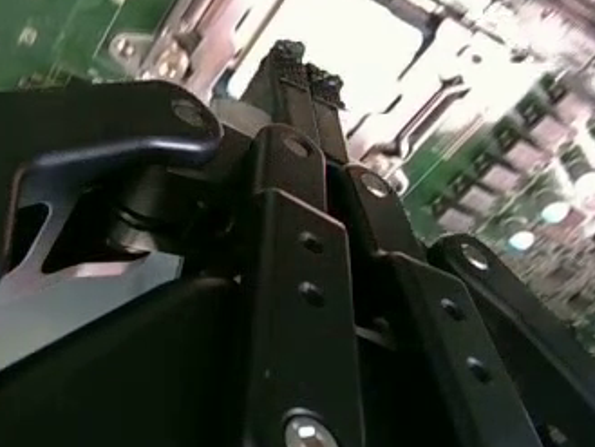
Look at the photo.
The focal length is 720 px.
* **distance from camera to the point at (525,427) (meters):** 0.082
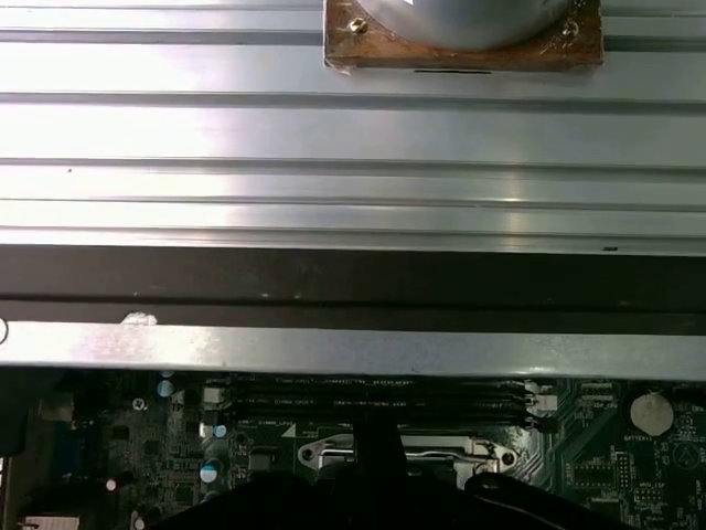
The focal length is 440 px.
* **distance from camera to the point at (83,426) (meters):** 0.206
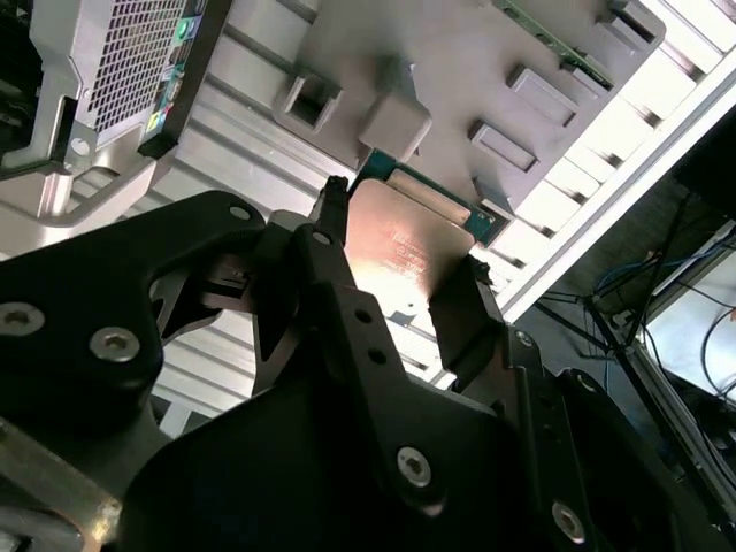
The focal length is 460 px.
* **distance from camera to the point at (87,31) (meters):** 0.191
